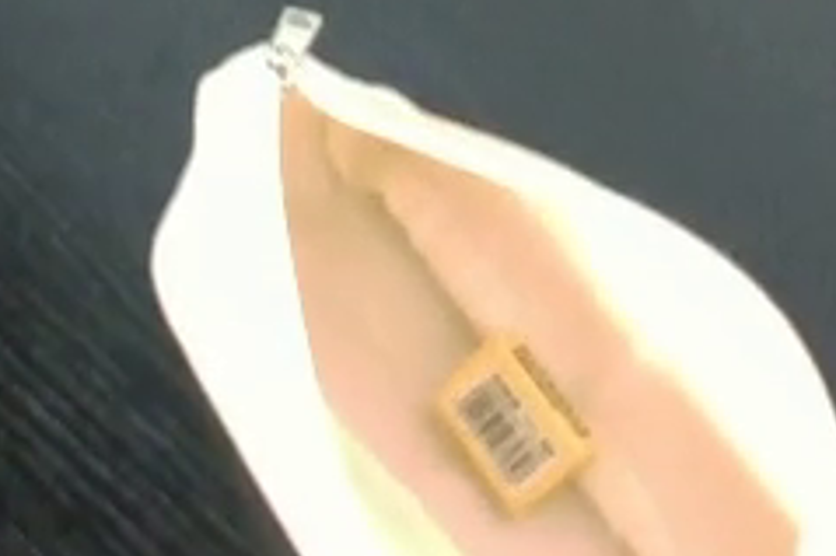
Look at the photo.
Operator: Find the eraser in the image. Is the pencil case located at <222, 288> to the right or left of it?
Robot: Left
Operator: Ignoring left and right, is the eraser up or down from the pencil case located at <222, 288> in the picture?
Robot: Down
Operator: Is the eraser more than 1.1 cm in width? Answer yes or no.
Robot: Yes
